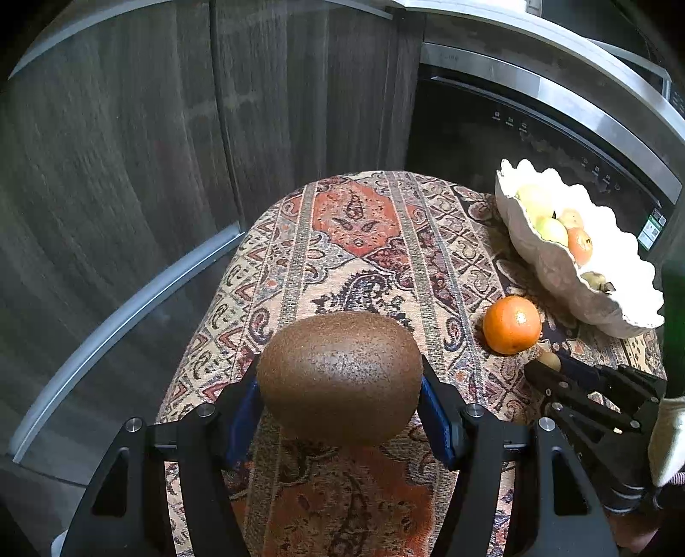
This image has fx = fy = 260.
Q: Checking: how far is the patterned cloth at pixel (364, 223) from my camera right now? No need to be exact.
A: Around 26 centimeters.
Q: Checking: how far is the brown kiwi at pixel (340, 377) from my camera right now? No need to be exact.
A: Around 8 centimeters.
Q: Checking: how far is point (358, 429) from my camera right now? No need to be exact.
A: Around 8 centimeters.
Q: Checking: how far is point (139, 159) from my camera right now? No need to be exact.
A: Around 18 centimeters.
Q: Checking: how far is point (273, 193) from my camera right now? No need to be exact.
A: Around 36 centimeters.
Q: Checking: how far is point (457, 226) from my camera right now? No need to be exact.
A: Around 27 centimeters.
